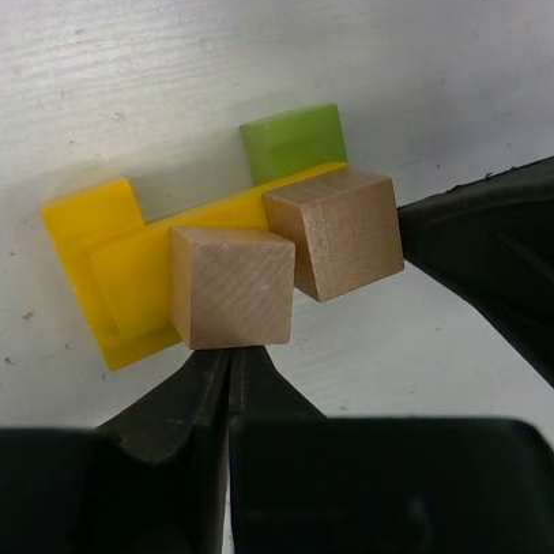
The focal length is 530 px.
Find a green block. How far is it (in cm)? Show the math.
Position in the image: (302, 138)
Opposite edges: (247, 155), (341, 130)
Span in the image = √((341 - 247)² + (155 - 130)²) = 97 px
Real span ≈ 3.0 cm
Depth = focal length · real span / span in the image = 530 · 3.0 / 97 = 16.4 cm
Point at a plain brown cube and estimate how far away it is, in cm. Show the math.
Position in the image: (339, 218)
Opposite edges: (297, 245), (396, 215)
Span in the image = √((396 - 297)² + (245 - 215)²) = 103 px
Real span ≈ 2.5 cm
Depth = focal length · real span / span in the image = 530 · 2.5 / 103 = 12.9 cm
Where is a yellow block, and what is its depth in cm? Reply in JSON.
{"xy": [131, 263], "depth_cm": 13.8}
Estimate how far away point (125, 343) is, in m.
0.150
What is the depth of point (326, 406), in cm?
22.1
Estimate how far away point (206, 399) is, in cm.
9.2
